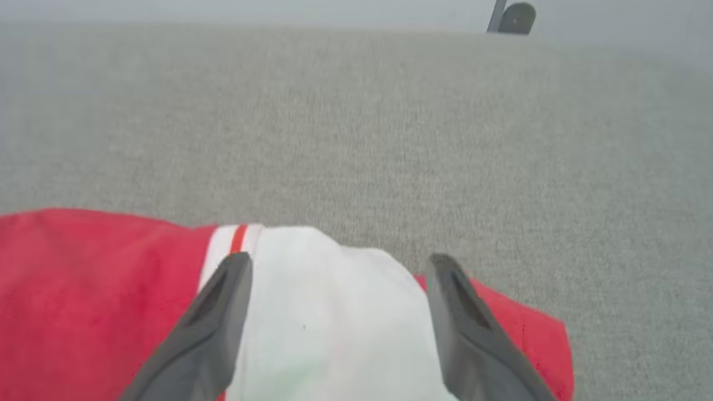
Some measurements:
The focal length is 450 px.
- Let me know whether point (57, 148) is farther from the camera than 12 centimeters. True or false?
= True.
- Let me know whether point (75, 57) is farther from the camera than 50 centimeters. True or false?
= False.
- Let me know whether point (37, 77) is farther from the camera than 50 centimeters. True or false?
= False.
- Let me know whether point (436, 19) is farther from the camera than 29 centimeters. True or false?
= True.
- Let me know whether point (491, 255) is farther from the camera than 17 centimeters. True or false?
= True.
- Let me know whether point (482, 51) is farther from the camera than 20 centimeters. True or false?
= True.
